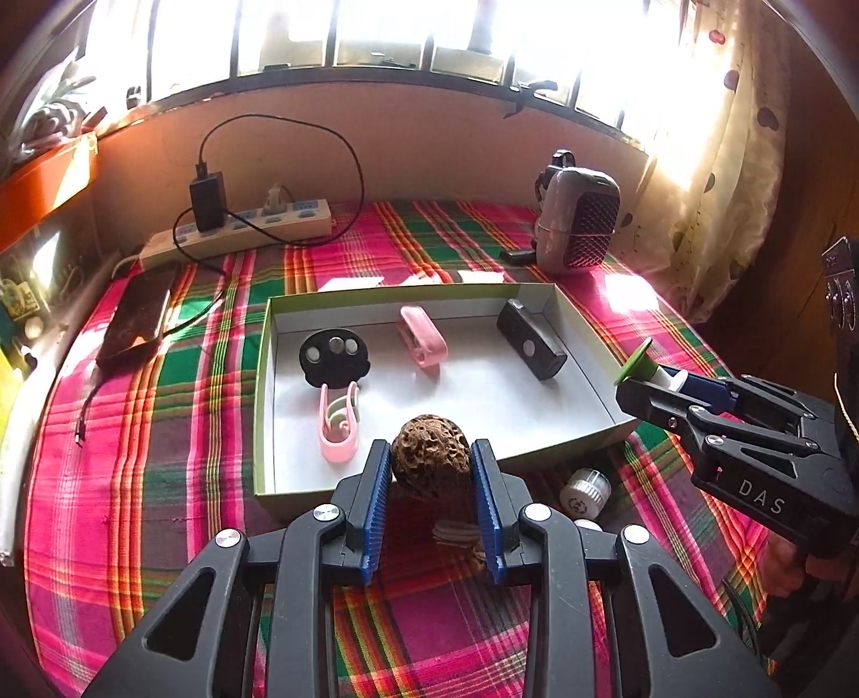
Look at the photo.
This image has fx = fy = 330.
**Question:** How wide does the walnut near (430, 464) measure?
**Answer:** 2.7 centimetres.

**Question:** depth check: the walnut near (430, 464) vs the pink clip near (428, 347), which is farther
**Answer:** The pink clip.

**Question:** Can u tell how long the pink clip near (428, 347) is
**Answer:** 4.8 centimetres.

